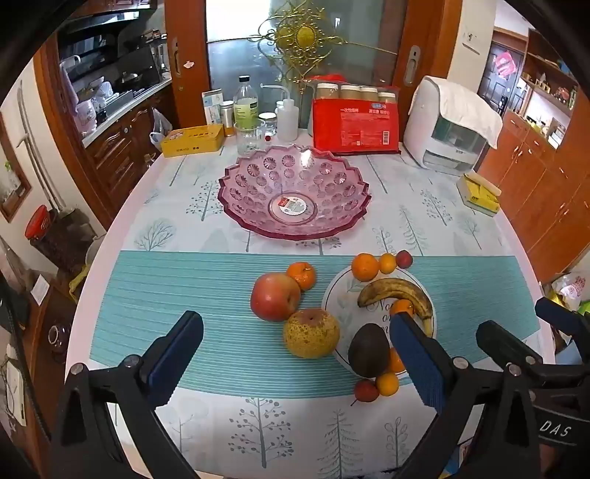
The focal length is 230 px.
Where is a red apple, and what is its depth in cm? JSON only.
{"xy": [275, 296], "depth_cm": 28.2}
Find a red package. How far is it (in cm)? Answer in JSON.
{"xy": [345, 125], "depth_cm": 52.1}
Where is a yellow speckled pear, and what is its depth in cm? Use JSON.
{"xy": [312, 331], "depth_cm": 25.5}
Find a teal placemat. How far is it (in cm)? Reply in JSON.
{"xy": [242, 356], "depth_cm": 28.3}
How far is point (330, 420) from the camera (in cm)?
23.6
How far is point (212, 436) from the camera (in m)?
0.209
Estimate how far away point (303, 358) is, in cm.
28.8
